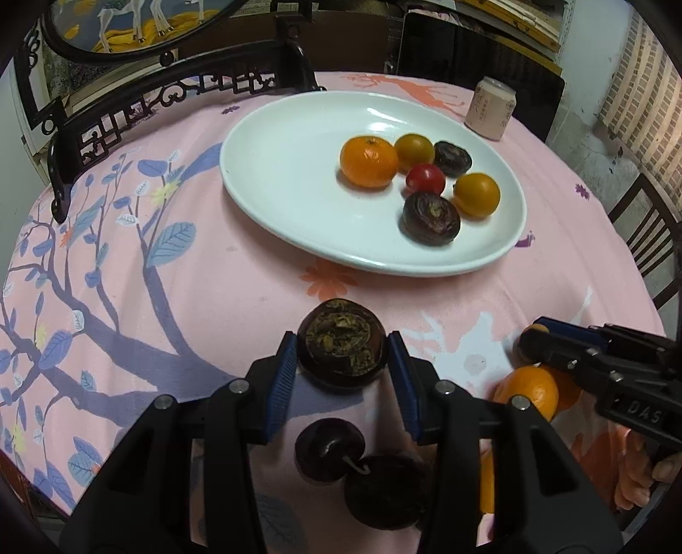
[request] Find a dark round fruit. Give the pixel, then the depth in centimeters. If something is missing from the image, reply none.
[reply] (342, 343), 10.7cm
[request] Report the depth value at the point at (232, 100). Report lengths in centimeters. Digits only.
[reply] 29.6
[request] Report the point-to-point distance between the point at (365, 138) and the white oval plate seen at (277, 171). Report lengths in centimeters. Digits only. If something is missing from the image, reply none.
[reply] 7.4
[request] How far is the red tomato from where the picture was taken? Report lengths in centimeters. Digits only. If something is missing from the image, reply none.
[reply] 17.6
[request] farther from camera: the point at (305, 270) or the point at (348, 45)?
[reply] point at (348, 45)
